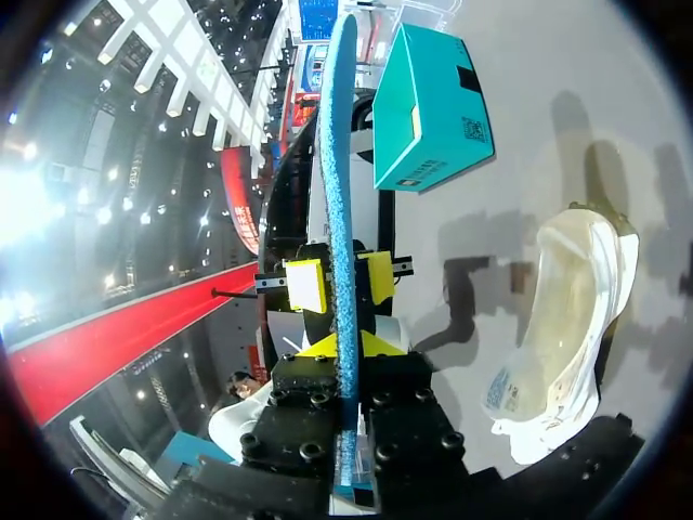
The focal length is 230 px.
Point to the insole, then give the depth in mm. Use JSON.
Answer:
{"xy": [342, 163], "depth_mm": 71}

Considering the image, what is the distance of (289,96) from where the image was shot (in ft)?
19.429

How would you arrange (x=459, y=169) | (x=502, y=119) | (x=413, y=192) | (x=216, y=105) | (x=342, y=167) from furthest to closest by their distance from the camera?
(x=216, y=105)
(x=413, y=192)
(x=459, y=169)
(x=502, y=119)
(x=342, y=167)

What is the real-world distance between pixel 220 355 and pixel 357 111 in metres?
7.376

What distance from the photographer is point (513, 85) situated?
0.214 meters

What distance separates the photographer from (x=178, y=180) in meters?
4.426

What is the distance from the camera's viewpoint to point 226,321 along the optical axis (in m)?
6.048

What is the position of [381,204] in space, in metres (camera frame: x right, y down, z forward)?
(0.352, -0.537, 2.662)

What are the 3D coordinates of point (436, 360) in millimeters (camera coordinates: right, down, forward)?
(216, 280, 506)

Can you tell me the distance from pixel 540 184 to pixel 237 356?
7.773 metres

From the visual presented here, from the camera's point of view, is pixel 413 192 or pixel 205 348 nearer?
pixel 413 192

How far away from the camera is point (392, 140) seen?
65.4 centimetres

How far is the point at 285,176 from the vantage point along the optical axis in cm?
249.9

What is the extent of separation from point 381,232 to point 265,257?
140.6 centimetres

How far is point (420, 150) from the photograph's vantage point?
0.335 meters

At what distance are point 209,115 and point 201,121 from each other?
14.54 inches

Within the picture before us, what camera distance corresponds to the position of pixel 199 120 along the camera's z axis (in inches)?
178.75

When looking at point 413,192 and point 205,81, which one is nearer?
point 413,192
